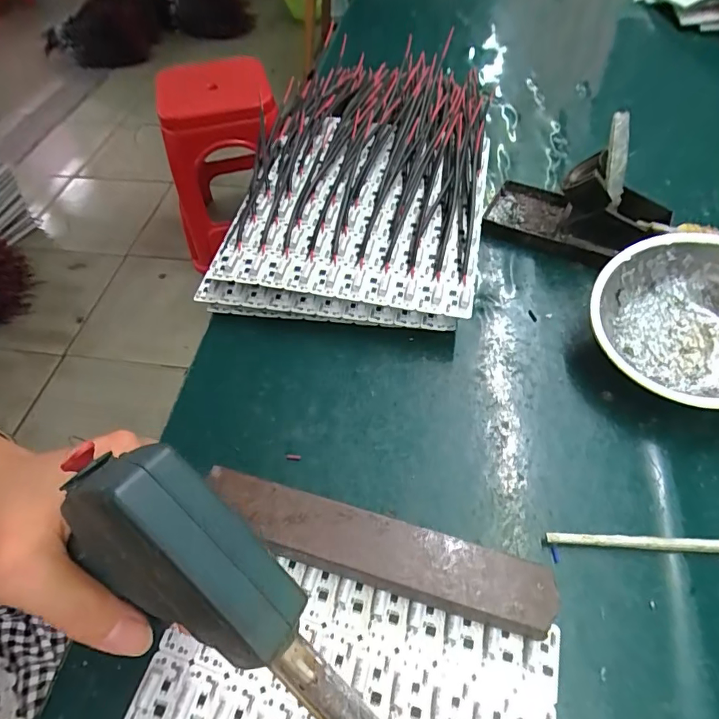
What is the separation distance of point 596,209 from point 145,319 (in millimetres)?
1114

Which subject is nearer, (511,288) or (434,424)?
(434,424)

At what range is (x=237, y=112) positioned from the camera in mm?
1027

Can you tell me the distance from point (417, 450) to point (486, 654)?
0.116 meters

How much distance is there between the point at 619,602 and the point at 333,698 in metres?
0.170

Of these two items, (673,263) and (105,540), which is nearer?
(105,540)

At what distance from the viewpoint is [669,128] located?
49.0 centimetres

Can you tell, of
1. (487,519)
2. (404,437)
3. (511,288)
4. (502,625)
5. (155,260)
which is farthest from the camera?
(155,260)

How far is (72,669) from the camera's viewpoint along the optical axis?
237mm

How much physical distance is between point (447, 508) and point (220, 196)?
1426 mm

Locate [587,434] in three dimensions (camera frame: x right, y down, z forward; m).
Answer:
(0.151, 0.050, 0.305)

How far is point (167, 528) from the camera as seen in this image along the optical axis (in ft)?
0.483

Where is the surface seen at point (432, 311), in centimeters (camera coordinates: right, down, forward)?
(5.3, -3.5, 33.5)

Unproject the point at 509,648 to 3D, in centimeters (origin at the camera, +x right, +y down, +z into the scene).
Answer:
(7.7, 14.9, 23.8)

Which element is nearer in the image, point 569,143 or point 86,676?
point 86,676

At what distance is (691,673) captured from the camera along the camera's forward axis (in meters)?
0.229

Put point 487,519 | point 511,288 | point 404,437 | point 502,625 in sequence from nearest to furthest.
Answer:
point 502,625 → point 487,519 → point 404,437 → point 511,288

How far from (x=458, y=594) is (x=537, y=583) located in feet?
0.140

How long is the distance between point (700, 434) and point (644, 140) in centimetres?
34.5

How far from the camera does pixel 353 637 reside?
24.2cm

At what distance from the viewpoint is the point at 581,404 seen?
32.0cm

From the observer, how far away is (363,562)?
24.4 centimetres

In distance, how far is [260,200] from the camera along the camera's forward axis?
40.0 cm
